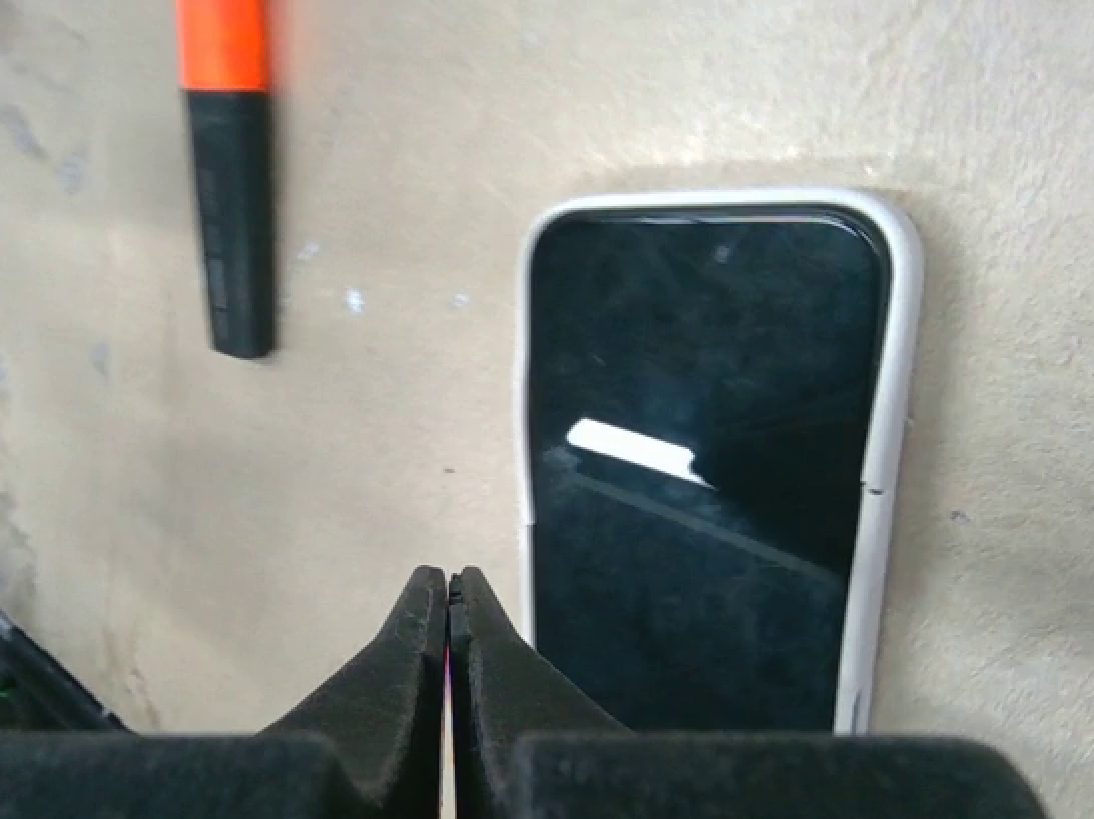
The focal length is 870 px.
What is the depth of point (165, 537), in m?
0.339
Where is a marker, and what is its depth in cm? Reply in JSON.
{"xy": [237, 241], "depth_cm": 24.2}
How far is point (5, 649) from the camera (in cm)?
48.2
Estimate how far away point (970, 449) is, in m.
0.145
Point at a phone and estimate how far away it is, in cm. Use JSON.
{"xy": [720, 301], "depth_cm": 15.3}
